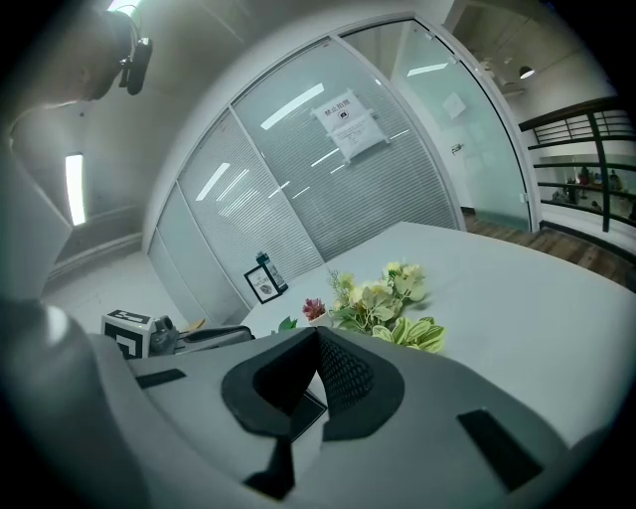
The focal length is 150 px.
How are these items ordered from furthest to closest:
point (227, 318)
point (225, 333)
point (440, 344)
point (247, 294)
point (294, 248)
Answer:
point (227, 318) > point (247, 294) > point (294, 248) > point (225, 333) > point (440, 344)

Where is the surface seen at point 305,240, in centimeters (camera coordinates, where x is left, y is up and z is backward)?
(9.8, 11.2, -119.1)

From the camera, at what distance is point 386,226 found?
1021mm

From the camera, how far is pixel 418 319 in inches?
8.99

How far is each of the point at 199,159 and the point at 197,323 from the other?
74.20 inches

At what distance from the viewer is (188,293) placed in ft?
6.60

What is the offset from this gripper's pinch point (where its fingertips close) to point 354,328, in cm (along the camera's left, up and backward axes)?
(-7.5, -8.7, -15.3)

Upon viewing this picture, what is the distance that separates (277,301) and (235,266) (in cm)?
103.7

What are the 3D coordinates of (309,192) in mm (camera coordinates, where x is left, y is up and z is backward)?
(61, 462, -1072)

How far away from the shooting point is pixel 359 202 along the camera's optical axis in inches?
39.91

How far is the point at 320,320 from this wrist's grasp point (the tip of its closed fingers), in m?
0.25

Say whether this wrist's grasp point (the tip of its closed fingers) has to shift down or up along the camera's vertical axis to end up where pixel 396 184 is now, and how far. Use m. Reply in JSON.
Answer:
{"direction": "up", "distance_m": 0.535}

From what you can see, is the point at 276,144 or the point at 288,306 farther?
the point at 276,144

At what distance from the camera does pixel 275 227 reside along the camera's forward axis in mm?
1223

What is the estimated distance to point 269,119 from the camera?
0.94m

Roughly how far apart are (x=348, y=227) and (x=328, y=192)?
294mm

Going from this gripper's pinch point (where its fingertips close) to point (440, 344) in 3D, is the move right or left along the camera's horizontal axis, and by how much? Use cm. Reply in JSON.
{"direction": "right", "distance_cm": 13.3}

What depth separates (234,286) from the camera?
1.59 metres

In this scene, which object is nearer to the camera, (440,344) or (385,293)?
(440,344)

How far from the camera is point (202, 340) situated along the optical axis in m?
0.17

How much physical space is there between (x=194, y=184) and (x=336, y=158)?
5.158 ft

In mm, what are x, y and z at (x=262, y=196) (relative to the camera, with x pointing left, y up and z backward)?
(458, 482, -1165)

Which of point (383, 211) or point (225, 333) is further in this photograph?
point (383, 211)

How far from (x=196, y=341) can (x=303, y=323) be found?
0.32 meters

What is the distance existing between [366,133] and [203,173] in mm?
1597

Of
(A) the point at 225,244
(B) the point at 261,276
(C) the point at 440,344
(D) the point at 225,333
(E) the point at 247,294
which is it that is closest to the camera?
(C) the point at 440,344

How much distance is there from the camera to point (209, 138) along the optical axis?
1.11 metres
